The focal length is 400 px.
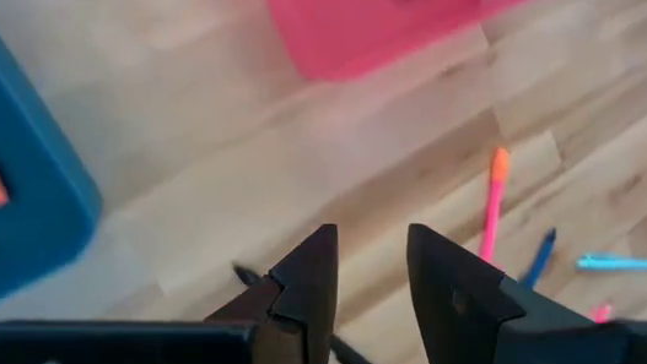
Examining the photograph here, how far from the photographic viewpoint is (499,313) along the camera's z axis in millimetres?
61

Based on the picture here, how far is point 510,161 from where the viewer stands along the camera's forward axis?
325 mm

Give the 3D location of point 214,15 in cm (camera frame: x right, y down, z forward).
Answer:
(-6.8, -10.5, 25.0)

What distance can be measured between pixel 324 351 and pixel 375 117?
0.226 m

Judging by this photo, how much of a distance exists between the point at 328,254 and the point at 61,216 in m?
0.214

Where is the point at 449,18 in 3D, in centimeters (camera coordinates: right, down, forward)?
(9.7, -12.5, 29.7)

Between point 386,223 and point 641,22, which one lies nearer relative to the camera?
point 386,223

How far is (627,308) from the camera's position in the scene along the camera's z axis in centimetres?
38.3

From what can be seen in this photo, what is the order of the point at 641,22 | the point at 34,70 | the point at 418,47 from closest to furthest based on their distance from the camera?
1. the point at 34,70
2. the point at 418,47
3. the point at 641,22

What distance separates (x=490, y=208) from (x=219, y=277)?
21.7cm

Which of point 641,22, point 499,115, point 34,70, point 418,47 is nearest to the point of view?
point 34,70

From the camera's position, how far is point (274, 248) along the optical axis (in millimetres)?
274

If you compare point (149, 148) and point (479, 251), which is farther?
point (479, 251)

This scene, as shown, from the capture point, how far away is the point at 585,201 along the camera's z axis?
354mm

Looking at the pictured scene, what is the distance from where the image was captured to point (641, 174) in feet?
1.224

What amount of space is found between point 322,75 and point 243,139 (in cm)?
6.9

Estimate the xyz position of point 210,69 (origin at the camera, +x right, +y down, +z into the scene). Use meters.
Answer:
(-0.071, -0.071, 0.252)

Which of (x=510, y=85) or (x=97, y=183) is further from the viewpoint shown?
(x=510, y=85)

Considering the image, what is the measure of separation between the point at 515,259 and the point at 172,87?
300 mm

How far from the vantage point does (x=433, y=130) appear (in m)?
0.302

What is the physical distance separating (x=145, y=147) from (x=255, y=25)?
10.4cm

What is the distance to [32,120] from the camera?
8.90 inches

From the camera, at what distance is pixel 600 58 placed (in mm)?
345
